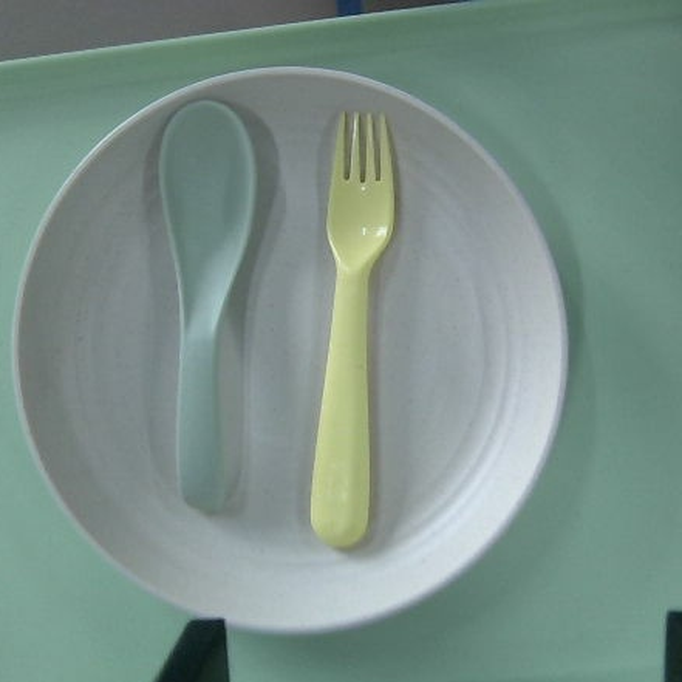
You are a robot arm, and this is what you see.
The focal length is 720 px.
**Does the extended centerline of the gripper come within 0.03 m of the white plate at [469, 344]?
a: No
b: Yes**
a: No

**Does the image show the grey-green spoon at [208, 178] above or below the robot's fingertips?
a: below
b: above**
b: above

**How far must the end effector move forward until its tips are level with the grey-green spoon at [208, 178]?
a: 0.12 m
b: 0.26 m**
a: 0.12 m

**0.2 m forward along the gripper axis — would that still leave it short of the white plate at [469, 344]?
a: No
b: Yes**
a: No

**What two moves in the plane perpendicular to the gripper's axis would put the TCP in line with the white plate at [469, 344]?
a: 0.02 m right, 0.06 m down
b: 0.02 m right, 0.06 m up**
b: 0.02 m right, 0.06 m up

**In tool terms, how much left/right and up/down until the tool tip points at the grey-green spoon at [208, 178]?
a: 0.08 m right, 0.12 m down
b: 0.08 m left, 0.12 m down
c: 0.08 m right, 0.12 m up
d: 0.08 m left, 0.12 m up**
d: 0.08 m left, 0.12 m up

